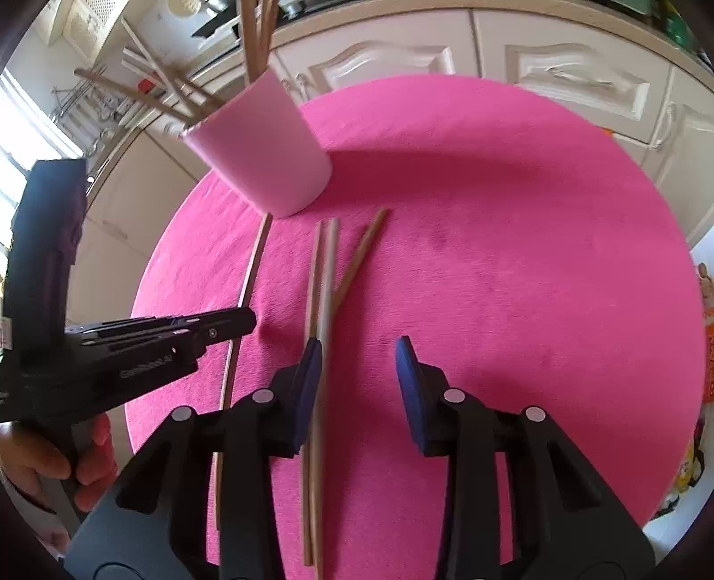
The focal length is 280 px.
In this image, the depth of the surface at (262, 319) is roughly 18.1 cm.
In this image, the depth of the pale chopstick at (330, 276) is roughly 17.5 cm.
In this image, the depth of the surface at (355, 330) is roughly 15.6 cm.
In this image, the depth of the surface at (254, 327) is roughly 17.1 cm.
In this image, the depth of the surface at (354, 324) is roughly 15.8 cm.
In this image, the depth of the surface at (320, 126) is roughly 26.7 cm.
